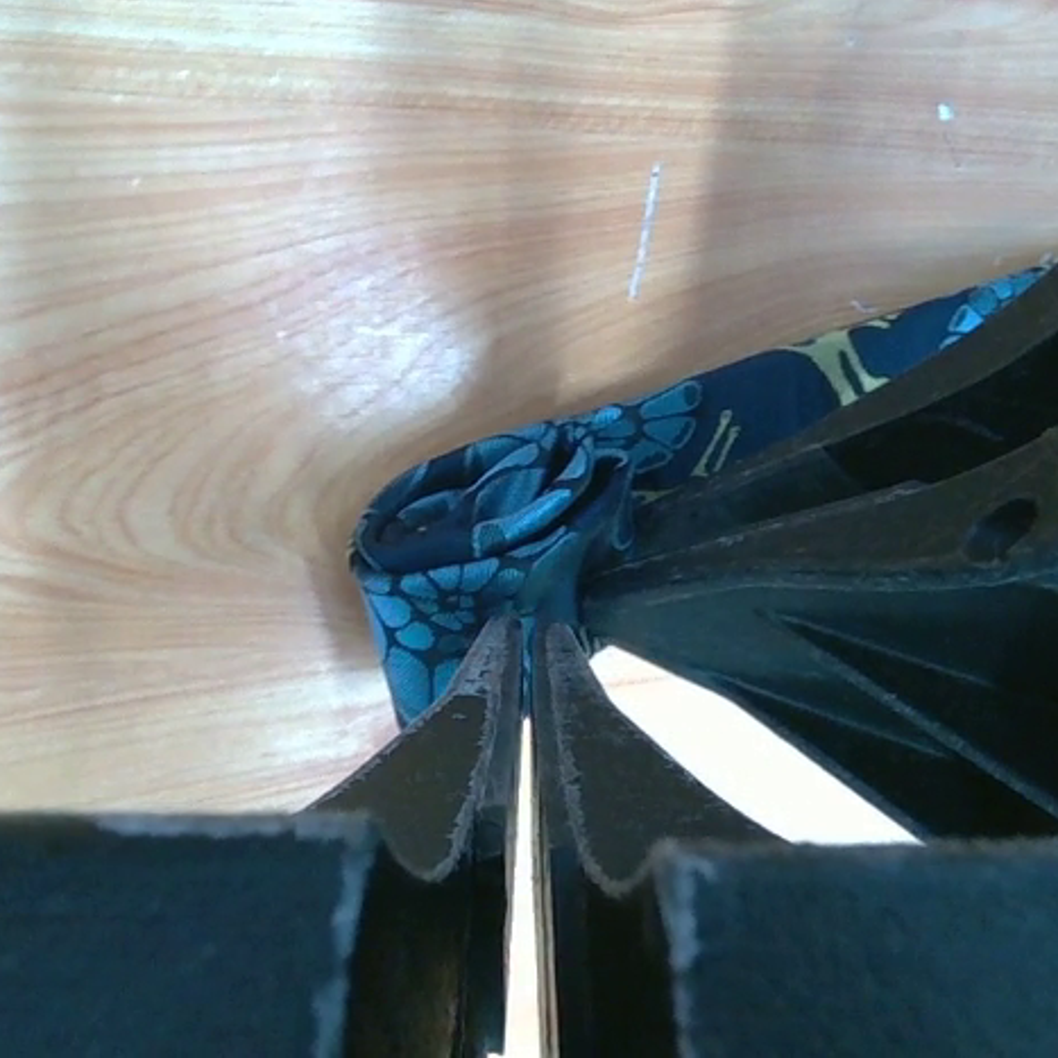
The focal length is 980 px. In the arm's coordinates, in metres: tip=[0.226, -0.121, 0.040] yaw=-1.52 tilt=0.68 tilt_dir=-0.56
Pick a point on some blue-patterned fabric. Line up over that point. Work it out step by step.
Blue-patterned fabric: pixel (501, 519)
Where the gripper would land: (447, 559)
Error right in the picture ≈ 0.001 m
Error up in the picture ≈ 0.015 m
Picture right, in the arm's axes = (cos(yaw), sin(yaw)) = (cos(-1.52), sin(-1.52)) = (0.051, -0.999)
Picture up, in the arm's axes = (-sin(yaw), cos(yaw)) = (0.999, 0.051)
Move = error right · picture right + error up · picture up = 0.001 · (0.051, -0.999) + 0.015 · (0.999, 0.051) = (0.015, 0.000) m
Target = tip + move = (0.226, -0.121) + (0.015, 0.000) = (0.241, -0.121) m
Distance to move = √(0.015² + 0.000²) = 0.015 m
Lined up before the move (within 0.02 m)? 0.015 < 0.02, so yes
